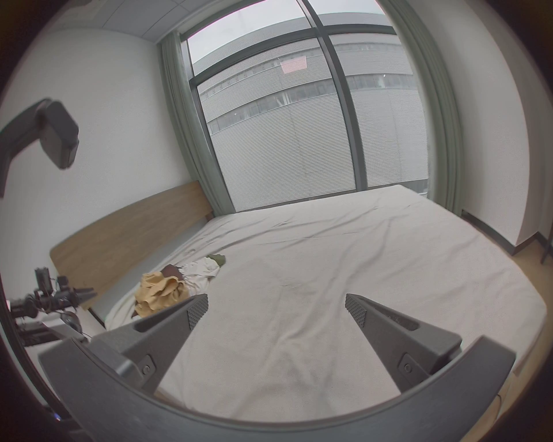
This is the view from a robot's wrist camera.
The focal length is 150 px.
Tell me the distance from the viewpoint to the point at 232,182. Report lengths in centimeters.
159
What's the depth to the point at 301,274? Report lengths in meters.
0.54
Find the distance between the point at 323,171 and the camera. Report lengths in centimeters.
135
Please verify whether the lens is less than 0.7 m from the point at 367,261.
yep
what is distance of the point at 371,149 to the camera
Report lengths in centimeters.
108
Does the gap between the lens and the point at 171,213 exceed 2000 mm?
nope
